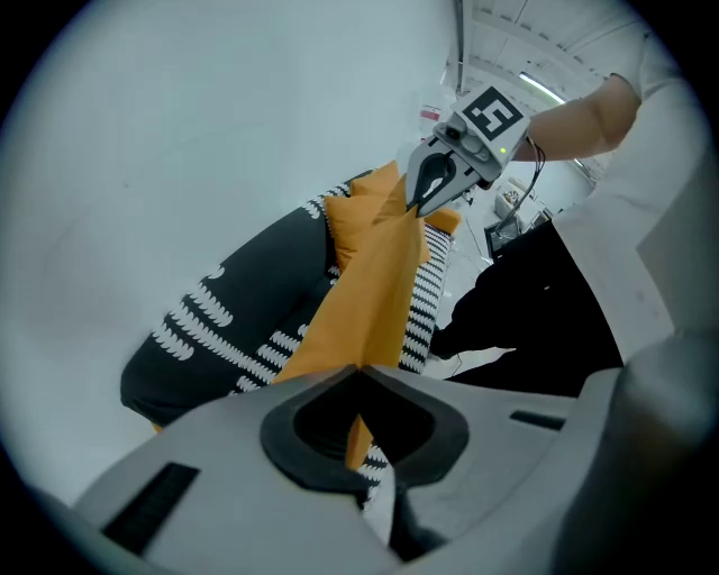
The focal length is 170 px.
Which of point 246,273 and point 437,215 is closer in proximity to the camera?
point 246,273

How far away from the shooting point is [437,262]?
0.924m

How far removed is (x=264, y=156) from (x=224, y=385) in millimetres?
679

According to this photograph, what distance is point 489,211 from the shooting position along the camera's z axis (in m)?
2.658

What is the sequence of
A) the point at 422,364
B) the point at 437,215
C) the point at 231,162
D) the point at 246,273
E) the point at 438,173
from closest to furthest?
the point at 438,173 < the point at 231,162 < the point at 246,273 < the point at 422,364 < the point at 437,215

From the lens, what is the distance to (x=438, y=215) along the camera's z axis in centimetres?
106.4

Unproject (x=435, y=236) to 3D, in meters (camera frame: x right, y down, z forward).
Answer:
(0.526, -0.329, 1.072)

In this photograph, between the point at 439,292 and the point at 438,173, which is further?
the point at 439,292

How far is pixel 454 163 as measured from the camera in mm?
180

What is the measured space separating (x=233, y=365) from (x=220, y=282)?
26.2 cm

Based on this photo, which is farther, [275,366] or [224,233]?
[275,366]

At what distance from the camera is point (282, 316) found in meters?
0.579

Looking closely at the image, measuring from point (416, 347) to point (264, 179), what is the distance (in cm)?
75.9

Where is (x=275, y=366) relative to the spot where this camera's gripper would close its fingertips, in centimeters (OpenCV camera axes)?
(-27.5, 21.5, 38.3)

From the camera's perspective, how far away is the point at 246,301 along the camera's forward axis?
1.417 ft

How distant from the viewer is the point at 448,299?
126.7 centimetres

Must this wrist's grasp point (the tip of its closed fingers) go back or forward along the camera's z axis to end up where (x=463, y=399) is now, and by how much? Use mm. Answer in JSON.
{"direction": "back", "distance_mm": 55}

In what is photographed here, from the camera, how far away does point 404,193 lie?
0.732 feet

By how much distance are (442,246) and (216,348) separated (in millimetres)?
1214

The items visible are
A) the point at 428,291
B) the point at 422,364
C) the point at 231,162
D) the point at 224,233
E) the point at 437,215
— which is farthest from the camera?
the point at 437,215

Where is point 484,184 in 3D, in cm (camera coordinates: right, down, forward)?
(17.5, -13.9, 18.3)

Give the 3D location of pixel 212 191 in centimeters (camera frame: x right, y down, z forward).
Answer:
(-32.9, -21.3, 28.8)

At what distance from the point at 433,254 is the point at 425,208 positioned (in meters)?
0.822

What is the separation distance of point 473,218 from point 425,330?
2.584m

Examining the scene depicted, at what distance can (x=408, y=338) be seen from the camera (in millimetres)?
626

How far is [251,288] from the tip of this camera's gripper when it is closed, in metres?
0.454

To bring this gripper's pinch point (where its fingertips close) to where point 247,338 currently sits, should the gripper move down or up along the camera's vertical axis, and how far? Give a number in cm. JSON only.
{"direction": "down", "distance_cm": 11.4}
